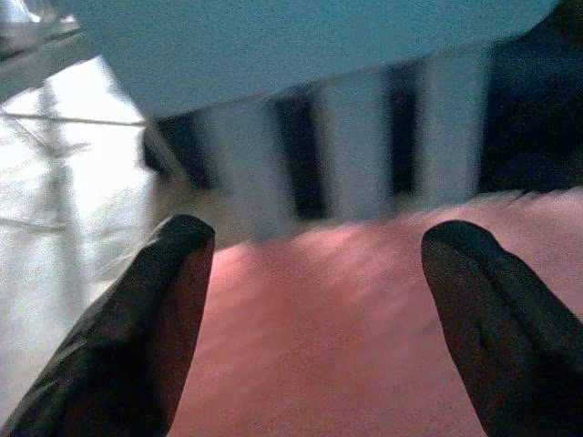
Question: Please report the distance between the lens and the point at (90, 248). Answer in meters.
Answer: 0.843 m.

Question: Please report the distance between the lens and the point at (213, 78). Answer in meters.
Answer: 0.245 m.

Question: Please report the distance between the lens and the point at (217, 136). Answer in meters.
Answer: 0.270 m.

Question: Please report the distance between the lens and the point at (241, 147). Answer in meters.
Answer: 0.280 m.

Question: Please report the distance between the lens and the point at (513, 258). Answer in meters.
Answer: 0.076 m.

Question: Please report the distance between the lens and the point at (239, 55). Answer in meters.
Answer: 0.241 m.

